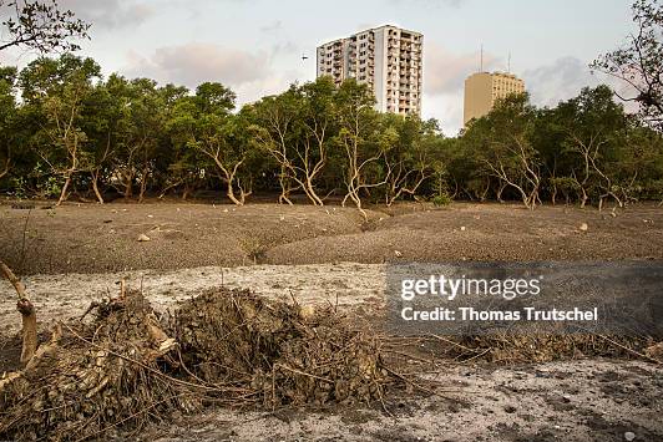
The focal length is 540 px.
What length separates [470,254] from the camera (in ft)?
59.5

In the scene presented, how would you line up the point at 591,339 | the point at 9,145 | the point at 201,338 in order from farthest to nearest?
1. the point at 9,145
2. the point at 591,339
3. the point at 201,338

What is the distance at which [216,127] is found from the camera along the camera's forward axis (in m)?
31.3

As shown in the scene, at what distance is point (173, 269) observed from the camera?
15.9 metres

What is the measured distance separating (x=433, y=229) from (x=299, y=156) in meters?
15.0

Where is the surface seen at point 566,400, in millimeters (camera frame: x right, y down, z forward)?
(2976, 2273, 6965)

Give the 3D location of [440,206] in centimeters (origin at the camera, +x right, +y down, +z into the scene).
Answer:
(738, -102, 3678)

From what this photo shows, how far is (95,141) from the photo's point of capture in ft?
104

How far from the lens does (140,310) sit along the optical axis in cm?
726

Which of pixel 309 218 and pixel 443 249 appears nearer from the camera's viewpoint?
pixel 443 249

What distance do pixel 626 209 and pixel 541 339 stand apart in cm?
3228

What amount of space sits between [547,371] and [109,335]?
6.14m

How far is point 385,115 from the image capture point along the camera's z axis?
37907 millimetres

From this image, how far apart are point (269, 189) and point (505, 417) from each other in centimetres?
4852

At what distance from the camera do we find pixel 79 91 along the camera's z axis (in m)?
26.2

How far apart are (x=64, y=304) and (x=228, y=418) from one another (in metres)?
6.89

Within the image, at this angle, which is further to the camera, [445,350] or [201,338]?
[445,350]

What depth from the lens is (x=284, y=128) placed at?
32670mm

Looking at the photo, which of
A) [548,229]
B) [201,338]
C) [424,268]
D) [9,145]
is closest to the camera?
[201,338]

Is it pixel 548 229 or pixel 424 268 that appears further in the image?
pixel 548 229

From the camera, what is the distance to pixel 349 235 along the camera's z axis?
20.6m

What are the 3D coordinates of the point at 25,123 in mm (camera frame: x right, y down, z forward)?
(-16582, -5269, 28807)

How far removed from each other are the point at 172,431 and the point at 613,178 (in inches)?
1564
